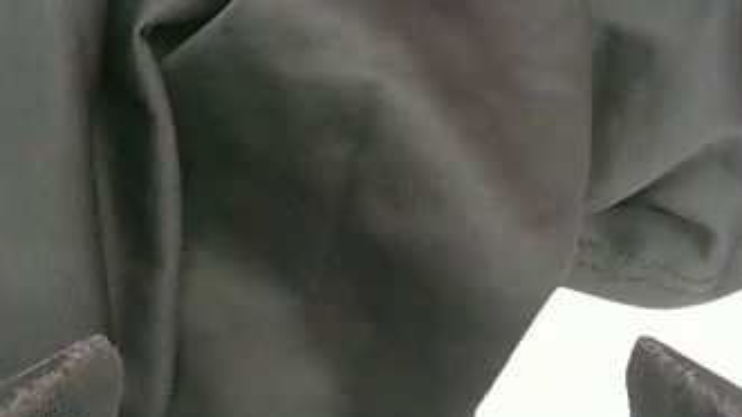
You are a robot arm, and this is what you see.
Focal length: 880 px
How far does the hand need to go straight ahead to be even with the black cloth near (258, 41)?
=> Around 2.6 inches.
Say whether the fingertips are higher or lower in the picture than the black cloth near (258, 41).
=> Lower.
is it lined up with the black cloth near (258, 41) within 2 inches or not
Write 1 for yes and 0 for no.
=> 1
